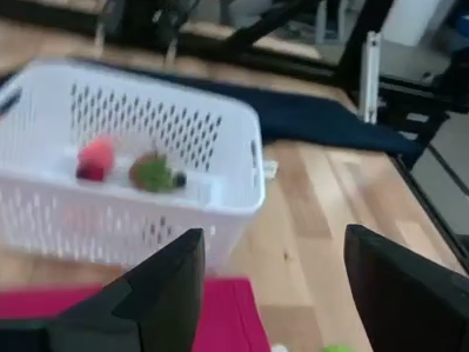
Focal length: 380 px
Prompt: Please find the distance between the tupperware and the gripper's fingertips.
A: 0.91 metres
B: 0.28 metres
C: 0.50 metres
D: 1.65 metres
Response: B

